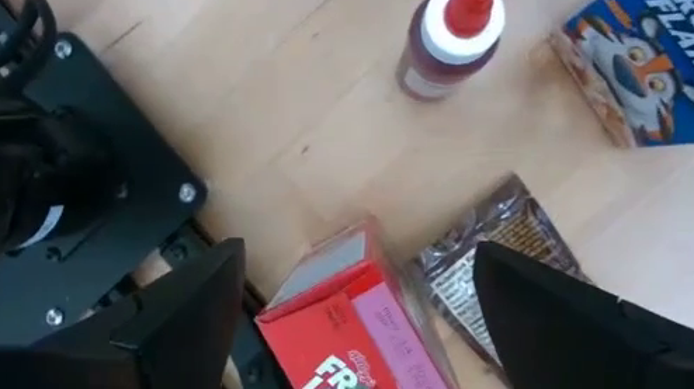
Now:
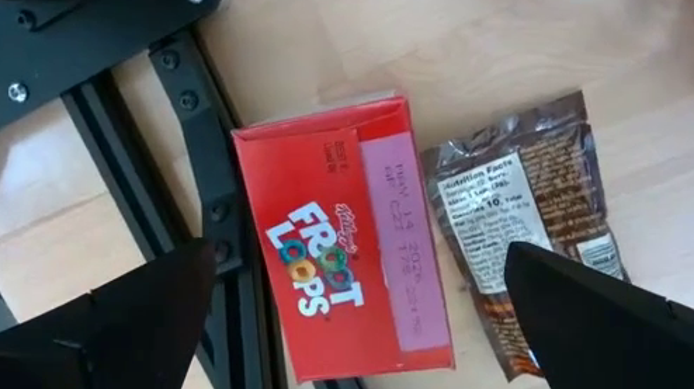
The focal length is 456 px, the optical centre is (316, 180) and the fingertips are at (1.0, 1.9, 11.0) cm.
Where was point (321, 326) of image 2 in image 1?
out of view
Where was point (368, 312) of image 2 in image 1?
out of view
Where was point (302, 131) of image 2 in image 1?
[306, 304]
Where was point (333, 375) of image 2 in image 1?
out of view
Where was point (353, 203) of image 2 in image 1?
[361, 347]
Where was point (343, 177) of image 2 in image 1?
[347, 330]
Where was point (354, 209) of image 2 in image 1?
[363, 351]
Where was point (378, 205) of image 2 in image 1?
[380, 342]
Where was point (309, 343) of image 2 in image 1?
out of view
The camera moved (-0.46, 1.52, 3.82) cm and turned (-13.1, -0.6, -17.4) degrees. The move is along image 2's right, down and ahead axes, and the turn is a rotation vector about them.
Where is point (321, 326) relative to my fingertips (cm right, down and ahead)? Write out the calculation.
Same point in image 1: out of view, so can't triangulate
Estimated depth ≈ 11.7 cm
Right of the camera = (x − centre x) × depth / focal length = (321 − 316) × 11.7 / 456 = 0.1 cm
Down from the camera = (y − centre y) × depth / focal length = (326 − 180) × 11.7 / 456 = 3.7 cm
Offset = (right, down, depth) − fingertips = (0.1, 3.7, 11.7) − (1.0, 1.9, 11.0) = (-0.9, 1.8, 0.7) cm
Would closing now pinch that exact spot? no
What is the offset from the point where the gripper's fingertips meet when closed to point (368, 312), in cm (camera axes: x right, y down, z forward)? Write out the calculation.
Same point in image 1: out of view, so can't triangulate
Estimated depth ≈ 11.3 cm
Right of the camera = (x − centre x) × depth / focal length = (368 − 316) × 11.3 / 456 = 1.3 cm
Down from the camera = (y − centre y) × depth / focal length = (312 − 180) × 11.3 / 456 = 3.3 cm
Offset = (right, down, depth) − fingertips = (1.3, 3.3, 11.3) − (1.0, 1.9, 11.0) = (0.3, 1.4, 0.3) cm
Would closing now pinch that exact spot? maybe
